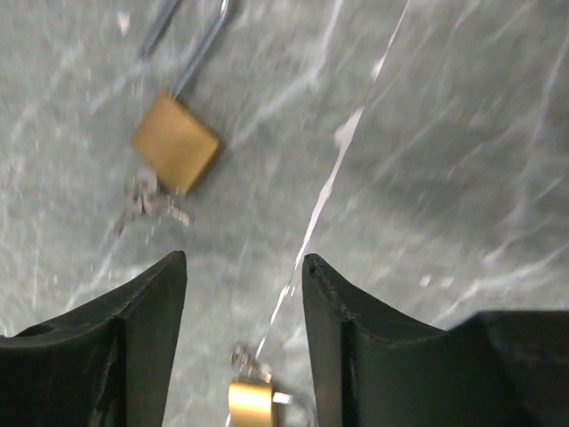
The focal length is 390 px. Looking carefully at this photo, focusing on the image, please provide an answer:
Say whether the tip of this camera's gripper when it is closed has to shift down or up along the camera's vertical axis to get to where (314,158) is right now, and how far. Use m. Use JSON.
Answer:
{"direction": "up", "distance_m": 0.050}

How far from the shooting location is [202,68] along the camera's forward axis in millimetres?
246

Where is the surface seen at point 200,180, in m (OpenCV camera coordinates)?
(-0.057, -0.023, 0.257)

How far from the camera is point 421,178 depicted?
208 mm

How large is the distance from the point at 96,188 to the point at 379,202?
0.705ft

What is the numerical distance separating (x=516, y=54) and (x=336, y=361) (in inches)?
6.96

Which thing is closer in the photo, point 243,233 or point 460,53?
point 460,53

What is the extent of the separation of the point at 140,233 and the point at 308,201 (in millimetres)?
134

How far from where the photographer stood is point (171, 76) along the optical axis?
0.255 metres

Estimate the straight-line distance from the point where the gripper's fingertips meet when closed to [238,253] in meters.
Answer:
0.108

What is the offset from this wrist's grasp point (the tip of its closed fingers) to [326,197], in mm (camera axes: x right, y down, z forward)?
(40, -27, 80)

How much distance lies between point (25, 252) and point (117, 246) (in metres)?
0.117

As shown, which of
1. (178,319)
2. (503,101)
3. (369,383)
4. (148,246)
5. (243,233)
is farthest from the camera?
(148,246)

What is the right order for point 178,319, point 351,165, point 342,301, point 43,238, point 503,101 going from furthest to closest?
1. point 43,238
2. point 351,165
3. point 503,101
4. point 178,319
5. point 342,301

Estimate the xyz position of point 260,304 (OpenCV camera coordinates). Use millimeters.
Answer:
(-16, 60, 254)

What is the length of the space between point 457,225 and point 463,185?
21mm

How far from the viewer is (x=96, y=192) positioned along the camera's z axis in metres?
0.295

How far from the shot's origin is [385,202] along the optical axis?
0.216 meters

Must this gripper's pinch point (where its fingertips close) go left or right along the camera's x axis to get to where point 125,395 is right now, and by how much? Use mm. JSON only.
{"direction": "left", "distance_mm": 17}

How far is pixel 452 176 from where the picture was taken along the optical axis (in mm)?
203

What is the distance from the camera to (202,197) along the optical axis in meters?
0.260

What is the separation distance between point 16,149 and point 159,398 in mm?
317

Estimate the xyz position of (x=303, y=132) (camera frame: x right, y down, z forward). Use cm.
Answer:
(1.1, -4.8, 22.8)

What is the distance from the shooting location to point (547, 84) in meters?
0.183

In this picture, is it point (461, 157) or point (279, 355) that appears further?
point (279, 355)

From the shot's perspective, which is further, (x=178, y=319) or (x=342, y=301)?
(x=178, y=319)

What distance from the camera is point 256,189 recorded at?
0.244m
